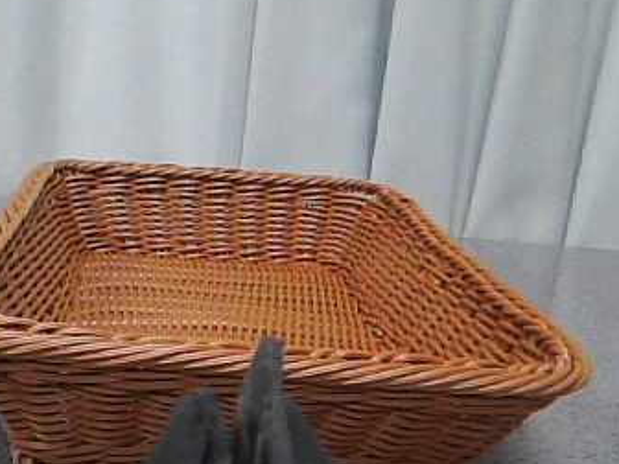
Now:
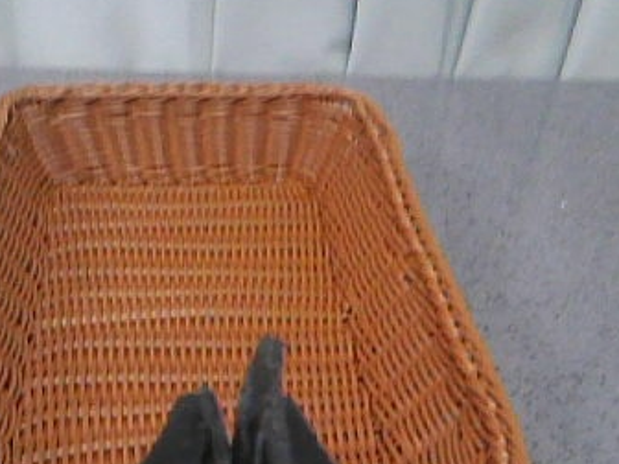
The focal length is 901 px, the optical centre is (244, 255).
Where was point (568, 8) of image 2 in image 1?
[566, 182]
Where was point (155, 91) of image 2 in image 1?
[191, 171]
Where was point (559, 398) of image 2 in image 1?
[606, 418]
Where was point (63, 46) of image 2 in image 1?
hidden
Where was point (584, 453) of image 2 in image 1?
out of view
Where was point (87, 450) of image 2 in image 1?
hidden
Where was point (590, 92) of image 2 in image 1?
[594, 256]
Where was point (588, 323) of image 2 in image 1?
out of view
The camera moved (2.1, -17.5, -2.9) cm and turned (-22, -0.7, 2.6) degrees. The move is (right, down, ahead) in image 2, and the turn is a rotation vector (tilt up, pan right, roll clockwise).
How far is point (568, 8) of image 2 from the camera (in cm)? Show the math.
Same point in image 1: (566, 182)
Lens distortion: small
With the camera's turn undone = (566, 182) rotated by (22, 0.7, -2.6) degrees = (605, -216)
Parallax in y = -216 - 8 = -224 px
Pixels from centre = -216 - 255 = -471 px
Depth = (focal length × move down - pixels from centre × move ahead) / parallax = (901 × (-17.5) - (-471) × (-2.9)) / (-224) = (-15767.5 - 1365.9) / (-224) = -17133.4 / (-224) = 76.5 cm
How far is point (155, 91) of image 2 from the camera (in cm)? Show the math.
Same point in image 1: (191, 171)
Lens distortion: small
With the camera's turn undone = (191, 171) rotated by (22, 0.7, -2.6) degrees = (184, -208)
Parallax in y = -208 - 91 = -299 px
Pixels from centre = -208 - 255 = -463 px
Depth = (focal length × move down - pixels from centre × move ahead) / parallax = (901 × (-17.5) - (-463) × (-2.9)) / (-299) = (-15767.5 - 1342.7) / (-299) = -17110.2 / (-299) = 57.2 cm
